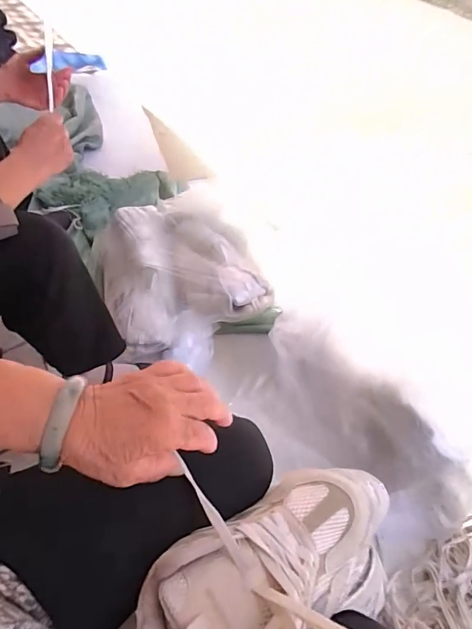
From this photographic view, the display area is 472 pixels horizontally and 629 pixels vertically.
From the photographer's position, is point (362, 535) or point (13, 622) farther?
point (362, 535)

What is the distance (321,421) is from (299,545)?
0.397m

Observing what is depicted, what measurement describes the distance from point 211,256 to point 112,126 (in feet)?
3.582

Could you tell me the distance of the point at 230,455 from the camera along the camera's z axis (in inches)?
17.01

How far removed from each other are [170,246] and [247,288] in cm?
20.2

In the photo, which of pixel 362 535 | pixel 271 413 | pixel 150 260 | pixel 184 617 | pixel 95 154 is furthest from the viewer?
pixel 95 154

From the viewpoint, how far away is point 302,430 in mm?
731

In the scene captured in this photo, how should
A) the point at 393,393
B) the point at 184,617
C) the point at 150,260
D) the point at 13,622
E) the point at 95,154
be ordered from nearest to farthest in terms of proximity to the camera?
the point at 13,622, the point at 184,617, the point at 393,393, the point at 150,260, the point at 95,154

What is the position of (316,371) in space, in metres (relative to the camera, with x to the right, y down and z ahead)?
(0.147, 0.105, 0.777)

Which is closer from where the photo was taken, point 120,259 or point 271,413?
point 271,413

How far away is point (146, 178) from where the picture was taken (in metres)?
1.281

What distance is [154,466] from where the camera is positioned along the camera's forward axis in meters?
0.315

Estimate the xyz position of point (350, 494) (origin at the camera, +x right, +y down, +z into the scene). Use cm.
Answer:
(10.1, 15.8, 37.4)

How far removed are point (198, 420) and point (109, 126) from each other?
1712 millimetres

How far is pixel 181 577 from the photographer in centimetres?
31.3

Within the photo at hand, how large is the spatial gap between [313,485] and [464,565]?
1.841 ft

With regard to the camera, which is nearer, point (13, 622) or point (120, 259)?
point (13, 622)

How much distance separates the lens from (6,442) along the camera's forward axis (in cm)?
26.6

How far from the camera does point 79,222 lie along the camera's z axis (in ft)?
3.790

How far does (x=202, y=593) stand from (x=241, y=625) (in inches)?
1.34

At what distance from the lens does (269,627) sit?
29.3 cm

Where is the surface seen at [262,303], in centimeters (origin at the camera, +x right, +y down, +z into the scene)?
(5.7, -2.4, 91.5)

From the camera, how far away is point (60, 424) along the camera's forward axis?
27.1cm
